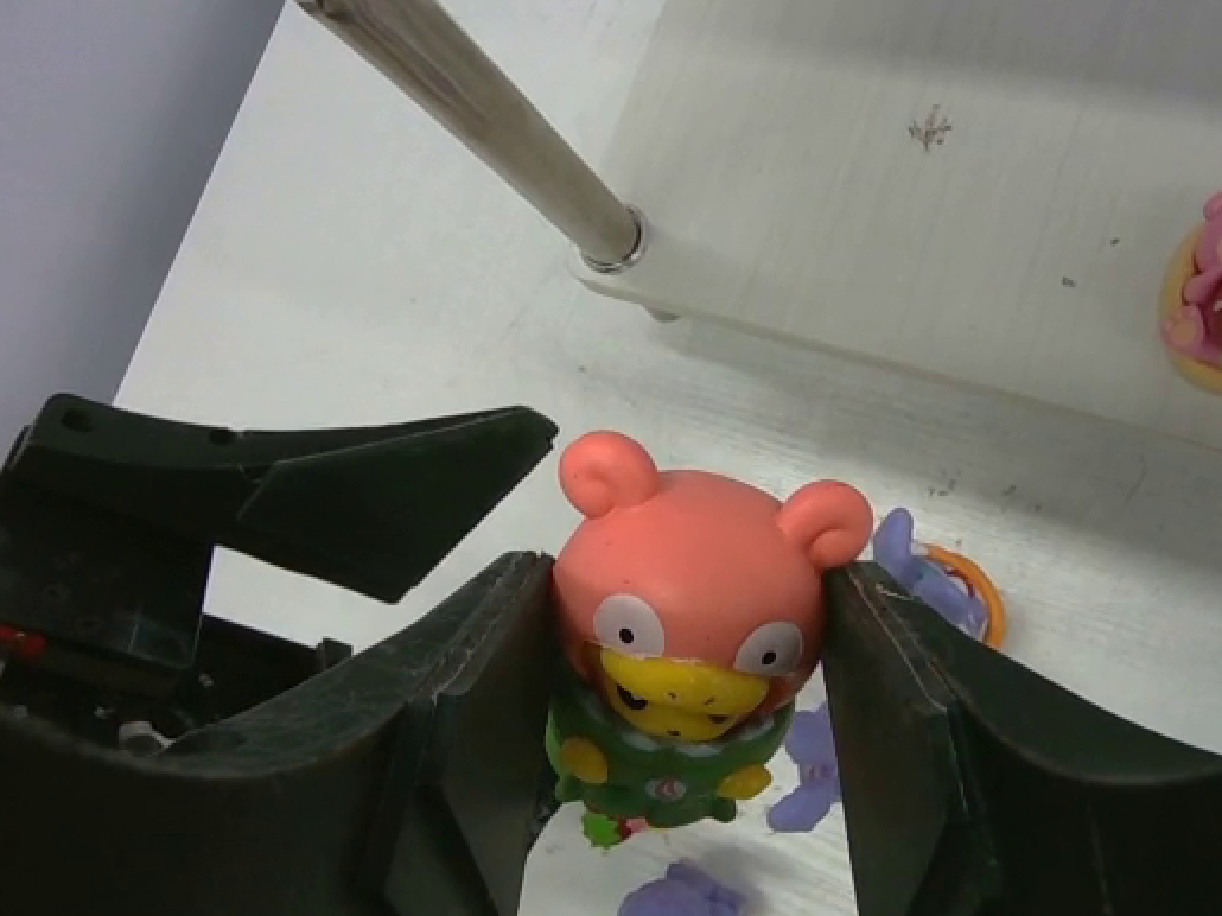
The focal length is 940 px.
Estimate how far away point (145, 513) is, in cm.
22.0
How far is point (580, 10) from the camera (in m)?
0.514
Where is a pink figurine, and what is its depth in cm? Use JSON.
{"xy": [689, 575], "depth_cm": 12.3}
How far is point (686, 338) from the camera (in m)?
0.439
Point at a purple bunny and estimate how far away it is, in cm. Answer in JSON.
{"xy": [679, 912], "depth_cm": 34.2}
